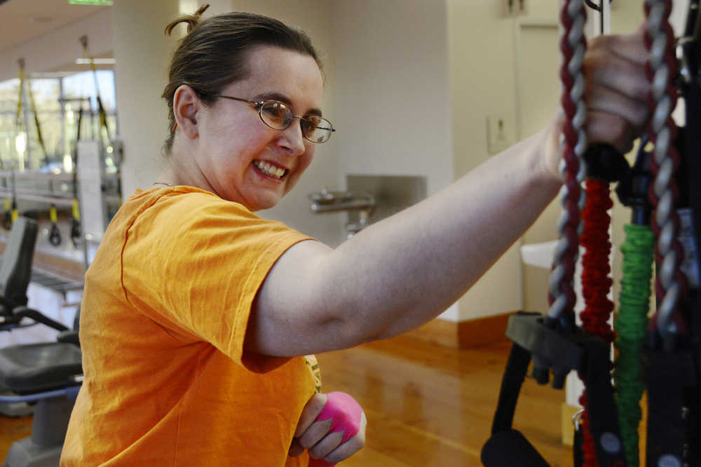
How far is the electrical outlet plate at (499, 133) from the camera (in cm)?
441.0
